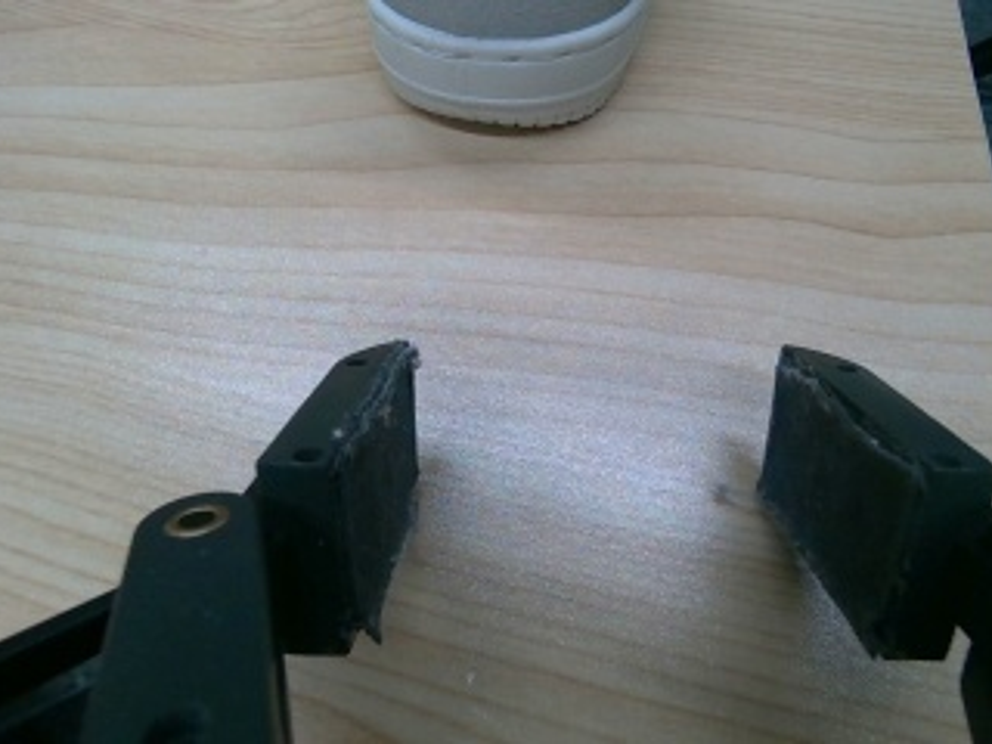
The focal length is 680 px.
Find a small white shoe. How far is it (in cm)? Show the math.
Position in the image: (513, 63)
Opposite edges: (382, 63), (627, 63)
Size in pixels = 627 - 382 = 245 px
Physical size: about 5.1 cm
Depth = focal length * physical size / size in pixels = 680 * 5.1 / 245 = 14.2 cm
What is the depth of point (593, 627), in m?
0.097
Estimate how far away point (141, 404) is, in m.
0.114
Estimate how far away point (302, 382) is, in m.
0.116
